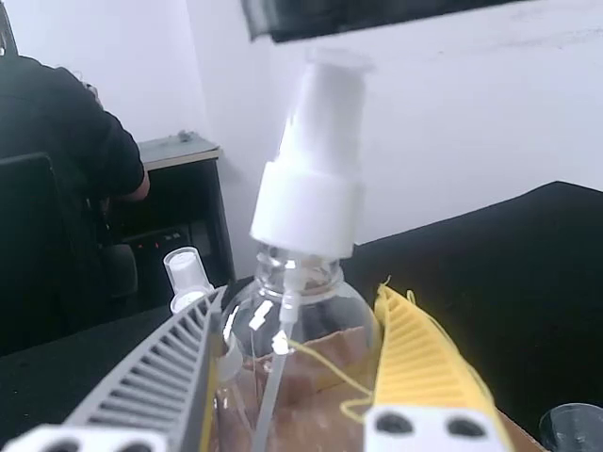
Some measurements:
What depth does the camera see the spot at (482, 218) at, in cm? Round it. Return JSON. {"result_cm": 66}
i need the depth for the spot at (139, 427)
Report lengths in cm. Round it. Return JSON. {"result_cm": 8}
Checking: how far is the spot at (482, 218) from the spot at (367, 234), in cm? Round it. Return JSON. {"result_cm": 53}
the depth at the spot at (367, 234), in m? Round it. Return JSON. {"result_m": 1.19}
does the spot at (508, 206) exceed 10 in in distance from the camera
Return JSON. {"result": true}
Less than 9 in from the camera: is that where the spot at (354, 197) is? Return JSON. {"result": true}
